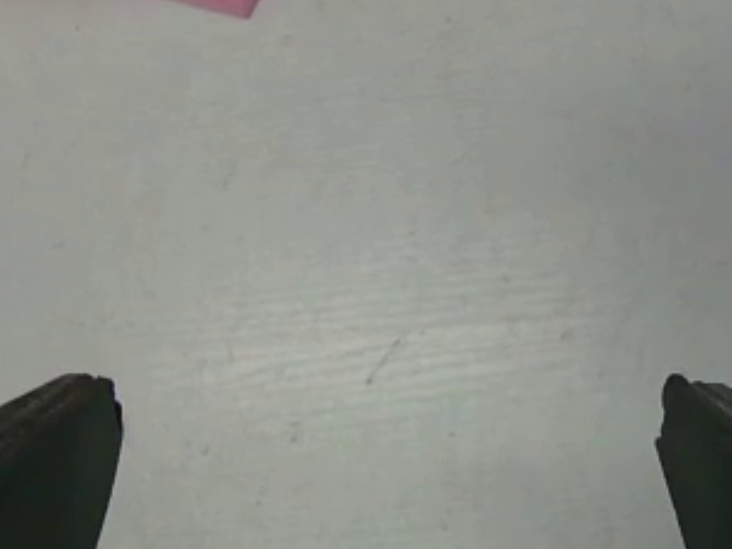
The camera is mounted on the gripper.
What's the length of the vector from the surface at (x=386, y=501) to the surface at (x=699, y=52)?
The distance separating the surface at (x=386, y=501) and the surface at (x=699, y=52) is roughly 20.0 centimetres.
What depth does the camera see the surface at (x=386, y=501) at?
From the viewpoint of this photo, the surface at (x=386, y=501) is 35.6 centimetres away.
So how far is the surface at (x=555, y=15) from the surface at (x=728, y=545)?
The vector from the surface at (x=555, y=15) to the surface at (x=728, y=545) has a length of 27.7 centimetres.
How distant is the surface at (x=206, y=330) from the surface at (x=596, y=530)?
The direct distance between the surface at (x=596, y=530) and the surface at (x=206, y=330) works out to 16.5 centimetres.
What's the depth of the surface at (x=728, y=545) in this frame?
The surface at (x=728, y=545) sits 11.9 centimetres from the camera.
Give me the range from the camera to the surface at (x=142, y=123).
The photo places the surface at (x=142, y=123) at a depth of 40.2 centimetres.
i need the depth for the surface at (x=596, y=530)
In camera coordinates, the surface at (x=596, y=530) has a depth of 33.5 centimetres.
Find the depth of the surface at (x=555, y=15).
The range from the camera to the surface at (x=555, y=15) is 36.0 centimetres.
